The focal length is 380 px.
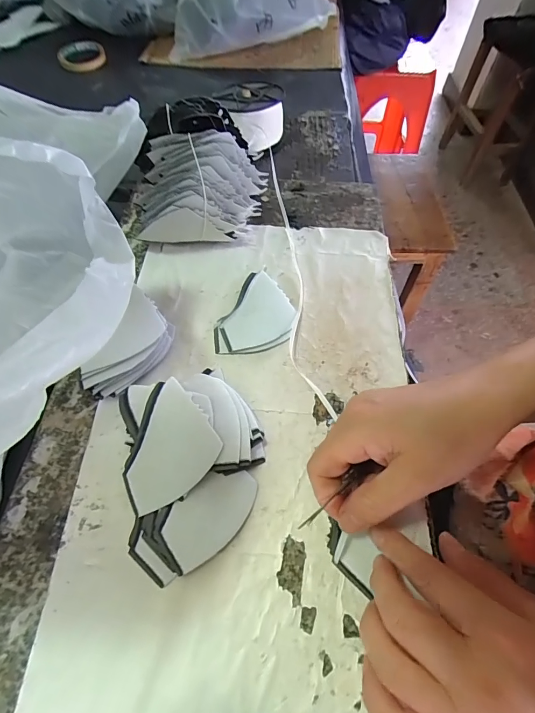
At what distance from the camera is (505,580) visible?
221 millimetres

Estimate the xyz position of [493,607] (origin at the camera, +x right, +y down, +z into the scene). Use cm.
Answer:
(11.6, 12.8, 19.6)

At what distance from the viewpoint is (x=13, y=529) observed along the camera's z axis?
0.260 m

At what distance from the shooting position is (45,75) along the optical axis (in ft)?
2.207

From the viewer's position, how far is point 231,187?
384mm

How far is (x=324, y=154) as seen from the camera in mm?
525

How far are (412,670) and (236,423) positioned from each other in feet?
0.559

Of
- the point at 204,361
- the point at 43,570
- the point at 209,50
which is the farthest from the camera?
the point at 209,50

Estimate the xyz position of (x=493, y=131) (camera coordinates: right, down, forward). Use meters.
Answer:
(0.876, -0.874, 1.488)

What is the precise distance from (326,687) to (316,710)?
1.1cm

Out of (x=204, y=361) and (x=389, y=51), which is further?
(x=389, y=51)

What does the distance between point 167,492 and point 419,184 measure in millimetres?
920

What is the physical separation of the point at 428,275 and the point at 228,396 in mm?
715

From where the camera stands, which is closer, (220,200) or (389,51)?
(220,200)

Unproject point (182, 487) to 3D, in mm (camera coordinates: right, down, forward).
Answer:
(-59, 90, 263)

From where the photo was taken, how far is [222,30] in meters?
0.662

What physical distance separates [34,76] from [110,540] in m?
0.792

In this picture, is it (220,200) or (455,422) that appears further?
(220,200)

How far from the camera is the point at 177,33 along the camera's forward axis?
0.688 m

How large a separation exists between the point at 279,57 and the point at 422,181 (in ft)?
1.387

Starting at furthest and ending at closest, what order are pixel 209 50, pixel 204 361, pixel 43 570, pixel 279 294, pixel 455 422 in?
pixel 209 50 > pixel 279 294 > pixel 204 361 > pixel 43 570 > pixel 455 422

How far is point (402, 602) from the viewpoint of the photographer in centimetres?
20.3

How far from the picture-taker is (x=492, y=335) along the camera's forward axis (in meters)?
1.286
